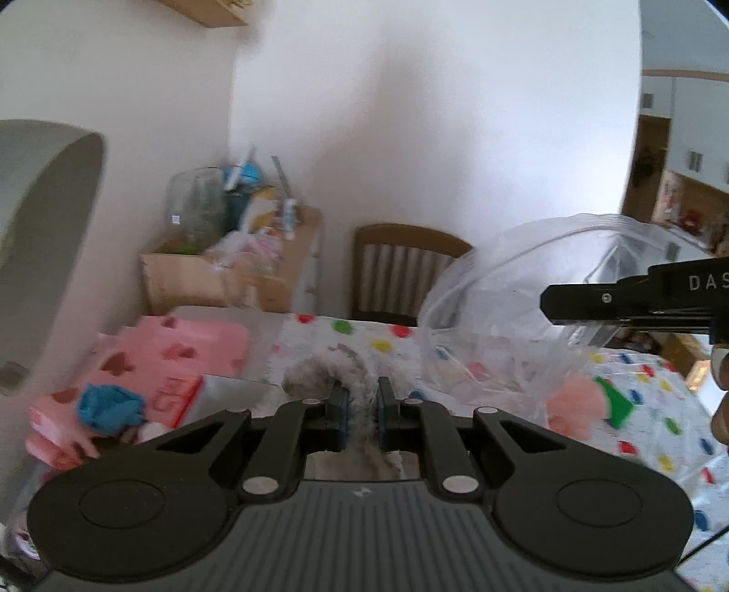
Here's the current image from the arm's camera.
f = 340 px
what is distance of the point at (138, 122) to the camera
Answer in a sentence.

Along the camera's viewing axis, the point at (138, 122) is 520 millimetres out.

From the point at (386, 106), how far is the point at (341, 109)? Reply in plain English.

Straight-line distance, the point at (386, 106) to the point at (341, 109): 157 millimetres.

Looking at this photo, what's the depth of the point at (603, 141)? Answer in a sentence.

Measured from the camera, the point at (603, 141) is 1033 millimetres away.

Let me know the depth of the point at (386, 106). Answer in a sentence.

The distance between the camera and the point at (386, 106) comes out to 1033 millimetres.

For this image, determine the depth of the point at (341, 109). Answer in a sentence.

As far as I can tell, the point at (341, 109) is 1036 millimetres from the camera.

Can you measure the point at (99, 226) to the point at (138, 122)? Answer in a sentence.

In the real scene, the point at (99, 226) and the point at (138, 122) are separated by 239 millimetres, point to point.

